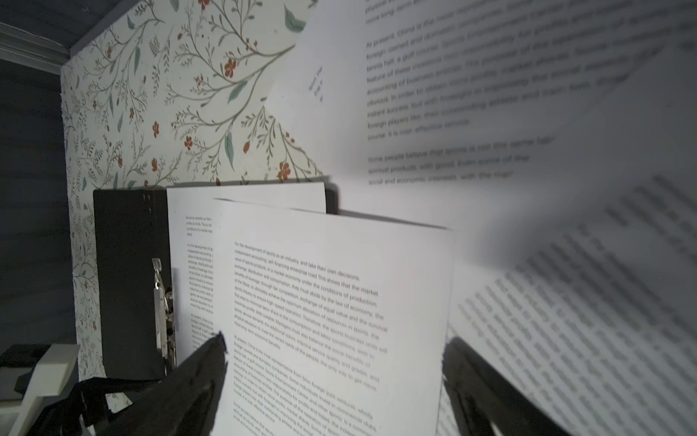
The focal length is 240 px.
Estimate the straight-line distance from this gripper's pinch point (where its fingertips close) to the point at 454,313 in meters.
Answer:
0.073

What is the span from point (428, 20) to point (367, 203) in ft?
0.320

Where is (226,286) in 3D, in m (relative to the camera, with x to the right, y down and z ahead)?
(-0.105, 0.066, 0.235)

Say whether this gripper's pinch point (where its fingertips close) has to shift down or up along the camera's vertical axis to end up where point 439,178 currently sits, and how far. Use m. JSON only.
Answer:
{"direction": "up", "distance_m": 0.068}

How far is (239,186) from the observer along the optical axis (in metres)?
0.214

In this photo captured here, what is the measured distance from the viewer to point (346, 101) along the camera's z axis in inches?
6.19

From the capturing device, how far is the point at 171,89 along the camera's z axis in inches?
10.55

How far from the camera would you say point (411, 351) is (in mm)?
143

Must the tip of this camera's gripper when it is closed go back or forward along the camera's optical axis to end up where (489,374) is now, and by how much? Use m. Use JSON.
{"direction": "back", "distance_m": 0.021}

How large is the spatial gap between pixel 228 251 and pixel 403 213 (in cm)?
16.8

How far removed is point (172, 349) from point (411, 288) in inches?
11.99

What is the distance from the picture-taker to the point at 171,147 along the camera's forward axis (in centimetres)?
27.5

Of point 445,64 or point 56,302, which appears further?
point 56,302

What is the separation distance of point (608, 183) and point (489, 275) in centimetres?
5.7

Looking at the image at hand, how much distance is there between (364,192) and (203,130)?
18.4 cm

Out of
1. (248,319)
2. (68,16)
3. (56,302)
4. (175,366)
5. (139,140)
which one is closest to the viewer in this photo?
(248,319)

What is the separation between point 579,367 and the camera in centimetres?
10.5

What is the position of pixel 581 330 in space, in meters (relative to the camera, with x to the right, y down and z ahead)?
(0.104, 0.047, 0.104)

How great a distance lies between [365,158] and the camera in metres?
0.152

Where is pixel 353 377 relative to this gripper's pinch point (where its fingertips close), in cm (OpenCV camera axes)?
(1.3, 5.3, 7.1)

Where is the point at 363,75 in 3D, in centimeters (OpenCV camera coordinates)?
(1.6, -7.9, 15.0)

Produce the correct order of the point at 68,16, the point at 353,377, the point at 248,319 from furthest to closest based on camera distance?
the point at 68,16, the point at 248,319, the point at 353,377

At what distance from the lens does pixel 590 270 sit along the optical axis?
0.102 m

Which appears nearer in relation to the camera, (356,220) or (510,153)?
(510,153)

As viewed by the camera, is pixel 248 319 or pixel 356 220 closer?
pixel 356 220

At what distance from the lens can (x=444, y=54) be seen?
12.6 centimetres
